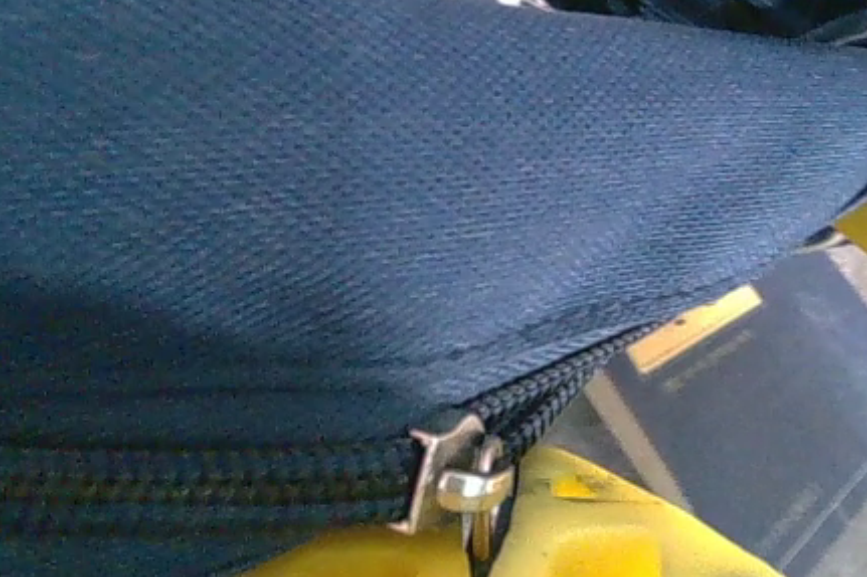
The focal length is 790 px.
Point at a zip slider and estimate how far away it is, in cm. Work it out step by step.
Pixel: (463, 479)
Endpoints: (439, 525), (476, 416)
Span in pixels = √((476 - 439)² + (525 - 416)²) = 115 px
Physical span ≈ 1.1 cm
Depth = focal length × physical span / span in pixels = 790 × 1.1 / 115 = 7.6 cm
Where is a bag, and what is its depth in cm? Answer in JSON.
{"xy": [254, 228], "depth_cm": 6.1}
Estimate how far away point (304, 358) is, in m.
0.066
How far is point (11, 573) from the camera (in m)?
0.062
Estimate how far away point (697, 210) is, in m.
0.086
